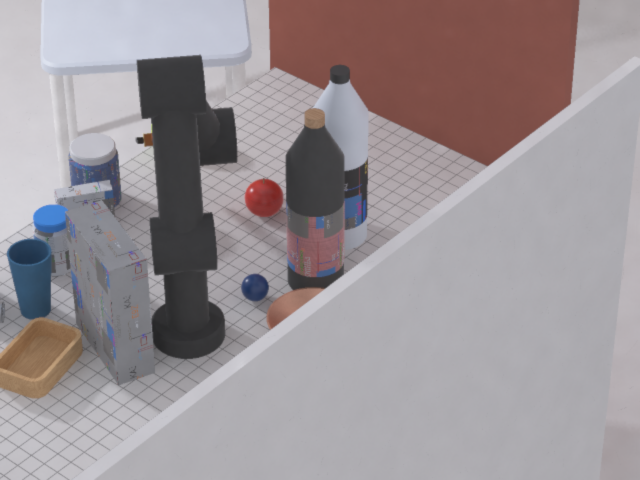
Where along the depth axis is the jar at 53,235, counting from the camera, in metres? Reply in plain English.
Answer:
Roughly 3.13 m from the viewpoint.
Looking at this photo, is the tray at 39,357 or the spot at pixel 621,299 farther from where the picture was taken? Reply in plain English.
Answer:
That's the spot at pixel 621,299.
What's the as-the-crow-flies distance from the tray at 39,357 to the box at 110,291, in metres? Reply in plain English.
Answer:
Just about 0.22 m.
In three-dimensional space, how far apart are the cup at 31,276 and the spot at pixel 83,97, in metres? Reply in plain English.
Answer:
Roughly 1.95 m in a straight line.
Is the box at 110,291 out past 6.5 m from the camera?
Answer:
no
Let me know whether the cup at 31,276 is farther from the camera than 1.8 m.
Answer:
yes
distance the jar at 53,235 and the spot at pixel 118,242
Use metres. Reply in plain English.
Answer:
Looks like 0.26 m.
